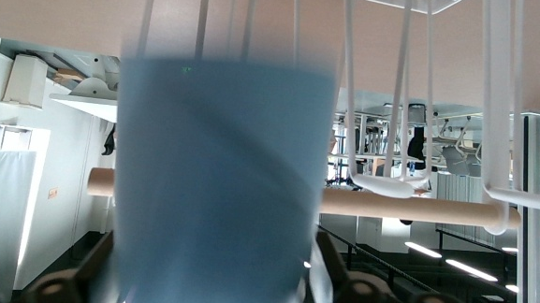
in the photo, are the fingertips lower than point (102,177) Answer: Yes
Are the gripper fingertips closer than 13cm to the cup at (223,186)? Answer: Yes
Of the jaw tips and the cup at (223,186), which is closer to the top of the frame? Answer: The cup at (223,186)
